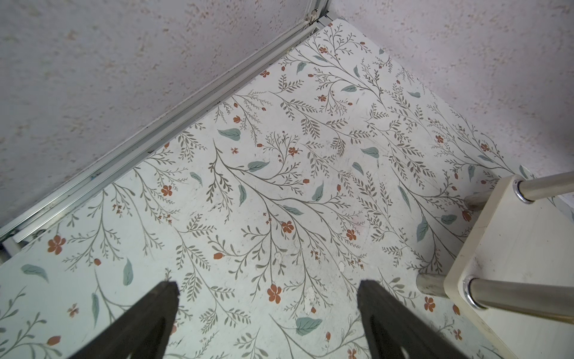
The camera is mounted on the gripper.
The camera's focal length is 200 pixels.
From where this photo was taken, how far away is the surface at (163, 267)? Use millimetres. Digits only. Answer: 229
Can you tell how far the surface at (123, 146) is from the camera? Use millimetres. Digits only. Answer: 308
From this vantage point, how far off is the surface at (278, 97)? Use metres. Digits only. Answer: 0.329
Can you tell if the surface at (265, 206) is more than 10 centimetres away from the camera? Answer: yes
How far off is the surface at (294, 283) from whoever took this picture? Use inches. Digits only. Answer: 9.6
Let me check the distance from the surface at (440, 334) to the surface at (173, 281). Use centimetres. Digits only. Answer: 33.1
